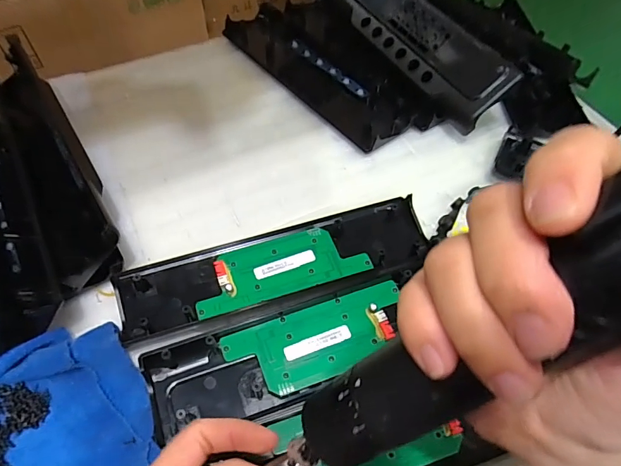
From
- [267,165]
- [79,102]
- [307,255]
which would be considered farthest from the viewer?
[79,102]

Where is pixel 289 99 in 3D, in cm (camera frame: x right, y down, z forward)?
(-2.2, -13.7, 46.7)

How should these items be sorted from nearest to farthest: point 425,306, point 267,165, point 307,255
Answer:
point 425,306 → point 307,255 → point 267,165

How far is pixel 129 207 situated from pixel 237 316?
0.500 feet

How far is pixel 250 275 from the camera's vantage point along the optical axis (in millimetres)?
332

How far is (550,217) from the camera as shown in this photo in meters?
0.11

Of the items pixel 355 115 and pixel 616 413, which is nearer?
pixel 616 413

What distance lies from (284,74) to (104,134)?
0.654ft

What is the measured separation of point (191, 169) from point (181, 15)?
0.72 m

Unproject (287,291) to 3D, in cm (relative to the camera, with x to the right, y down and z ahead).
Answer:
(-1.8, 4.6, 32.6)

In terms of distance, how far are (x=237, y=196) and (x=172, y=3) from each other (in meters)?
0.75

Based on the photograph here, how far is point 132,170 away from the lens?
41.2 centimetres

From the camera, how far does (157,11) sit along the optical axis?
948 mm

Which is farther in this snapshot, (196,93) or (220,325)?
(196,93)

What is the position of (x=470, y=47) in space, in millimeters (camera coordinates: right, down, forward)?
(149, -171, 425)

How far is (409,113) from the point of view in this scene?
0.43 meters

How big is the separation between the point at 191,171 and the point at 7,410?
0.791ft

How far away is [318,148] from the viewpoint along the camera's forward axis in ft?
1.40

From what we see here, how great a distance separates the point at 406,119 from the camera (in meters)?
0.43

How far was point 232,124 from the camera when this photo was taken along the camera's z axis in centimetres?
44.7

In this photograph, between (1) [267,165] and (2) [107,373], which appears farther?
(1) [267,165]

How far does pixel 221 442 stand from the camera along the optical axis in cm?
21.2

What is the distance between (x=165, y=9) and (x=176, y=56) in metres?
0.55
